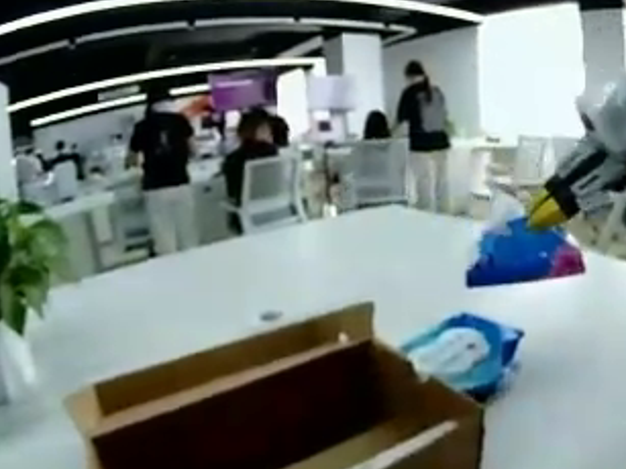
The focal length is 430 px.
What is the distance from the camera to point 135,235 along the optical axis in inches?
122.34

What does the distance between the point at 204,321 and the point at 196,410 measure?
398 millimetres

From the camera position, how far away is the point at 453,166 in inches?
158.97

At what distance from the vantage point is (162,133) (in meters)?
2.749

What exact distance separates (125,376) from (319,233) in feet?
2.670

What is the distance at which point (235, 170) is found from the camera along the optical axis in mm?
2900

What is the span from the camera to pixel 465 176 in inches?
172.16

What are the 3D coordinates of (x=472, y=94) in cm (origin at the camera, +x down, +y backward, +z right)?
(-207.2, -569.4, 218.5)

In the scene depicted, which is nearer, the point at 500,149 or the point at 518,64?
the point at 500,149

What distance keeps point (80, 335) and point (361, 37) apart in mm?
6926

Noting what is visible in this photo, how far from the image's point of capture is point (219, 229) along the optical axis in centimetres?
318.9

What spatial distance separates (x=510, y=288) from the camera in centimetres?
69.6

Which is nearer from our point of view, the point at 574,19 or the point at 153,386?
the point at 153,386

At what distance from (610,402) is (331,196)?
3.966 m

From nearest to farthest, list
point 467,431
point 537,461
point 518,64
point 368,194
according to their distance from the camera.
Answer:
1. point 467,431
2. point 537,461
3. point 368,194
4. point 518,64

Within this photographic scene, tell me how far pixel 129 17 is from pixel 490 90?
480.7cm

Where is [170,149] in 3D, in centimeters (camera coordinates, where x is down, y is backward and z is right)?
(-58.7, -279.4, -97.7)

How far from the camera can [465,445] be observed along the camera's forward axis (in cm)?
28.2

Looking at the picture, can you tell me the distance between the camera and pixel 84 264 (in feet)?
9.731

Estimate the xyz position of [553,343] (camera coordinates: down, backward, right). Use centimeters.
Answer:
(14.3, -50.5, 32.4)

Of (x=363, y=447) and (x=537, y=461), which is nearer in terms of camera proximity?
(x=537, y=461)

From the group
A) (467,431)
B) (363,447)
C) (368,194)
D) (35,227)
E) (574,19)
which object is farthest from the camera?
(574,19)

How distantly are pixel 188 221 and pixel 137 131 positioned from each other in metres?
0.735
